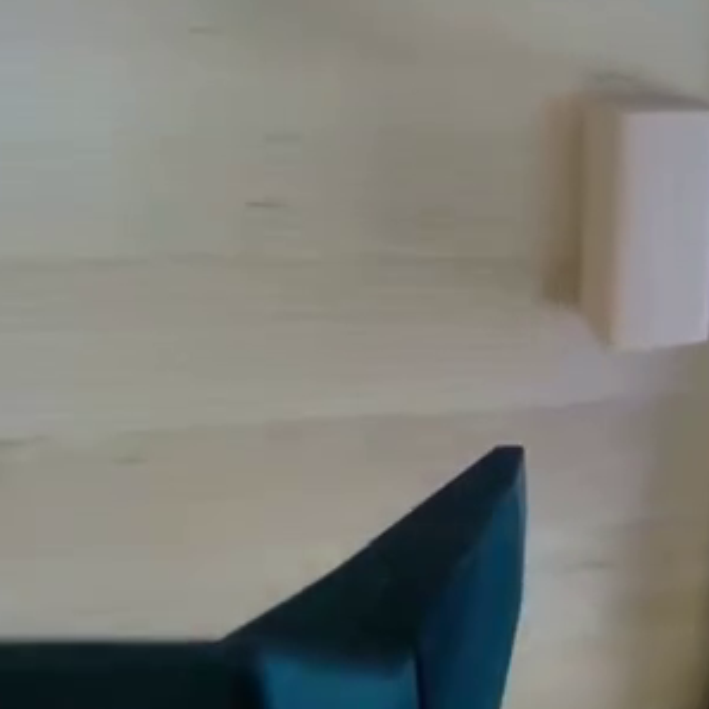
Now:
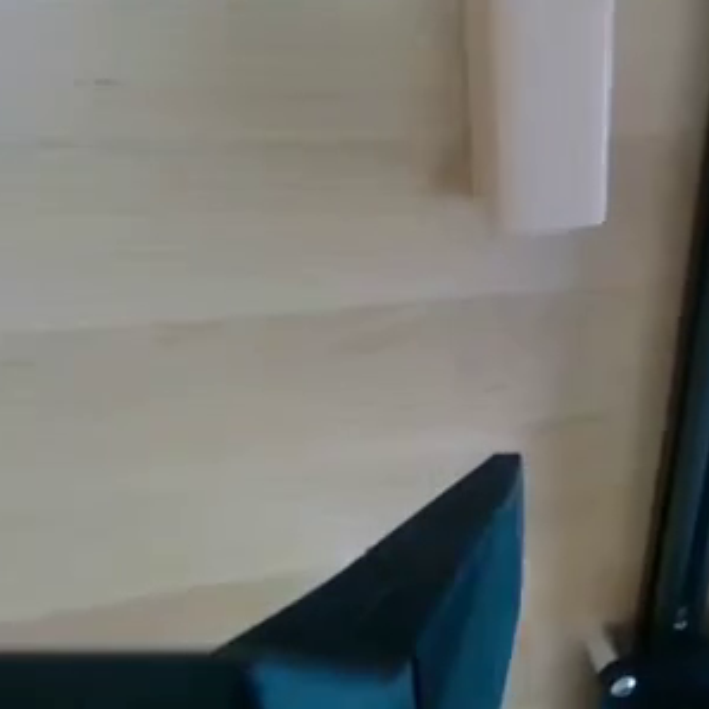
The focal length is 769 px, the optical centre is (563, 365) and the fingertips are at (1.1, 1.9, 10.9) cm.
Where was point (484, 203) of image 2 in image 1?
[591, 316]
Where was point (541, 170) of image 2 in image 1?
[653, 290]
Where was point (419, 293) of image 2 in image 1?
[522, 398]
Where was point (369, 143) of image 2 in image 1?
[488, 260]
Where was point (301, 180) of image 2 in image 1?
[423, 292]
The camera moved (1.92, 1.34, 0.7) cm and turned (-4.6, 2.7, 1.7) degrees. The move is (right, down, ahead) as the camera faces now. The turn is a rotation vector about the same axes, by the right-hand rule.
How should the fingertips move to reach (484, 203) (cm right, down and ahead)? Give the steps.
In image 1: (591, 316)
Lens distortion: small
With the camera's turn undone = (591, 316) rotated by (4.6, -2.7, -1.7) degrees = (552, 253)
Disparity in x = 552 - 484 = 68 px
Pixels from centre = 552 - 563 = -11 px
Depth = (focal length * move right - pixels from centre * move ahead) / disparity = (769 * 1.92 - (-11) * 0.7) / 68 = (1476.48 - (-7.7)) / 68 = 1484.18 / 68 = 21.8 cm
Right of the camera = (x - centre x) * depth / focal length = (484 - 563) * 21.8 / 769 = -2.2 cm
Down from the camera = (y - centre y) * depth / focal length = (203 - 365) * 21.8 / 769 = -4.6 cm
From the fingertips = (right, down, depth) - fingertips = (-2.2, -4.6, 21.8) - (1.1, 1.9, 10.9) = (-3.3, -6.5, 10.9) cm
Between the fingers? no
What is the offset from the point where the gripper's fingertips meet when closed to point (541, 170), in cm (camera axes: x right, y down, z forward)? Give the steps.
In image 1: (653, 290)
Lens distortion: small
With the camera's turn undone = (653, 290) rotated by (4.6, -2.7, -1.7) degrees = (614, 225)
Disparity in x = 614 - 541 = 73 px
Pixels from centre = 614 - 563 = 51 px
Depth = (focal length * move right - pixels from centre * move ahead) / disparity = (769 * 1.92 - 51 * 0.7) / 73 = (1476.48 - 35.7) / 73 = 1440.78 / 73 = 19.7 cm
Right of the camera = (x - centre x) * depth / focal length = (541 - 563) * 19.7 / 769 = -0.6 cm
Down from the camera = (y - centre y) * depth / focal length = (170 - 365) * 19.7 / 769 = -5.0 cm
From the fingertips = (right, down, depth) - fingertips = (-0.6, -5.0, 19.7) - (1.1, 1.9, 10.9) = (-1.7, -6.9, 8.8) cm
Between the fingers? no
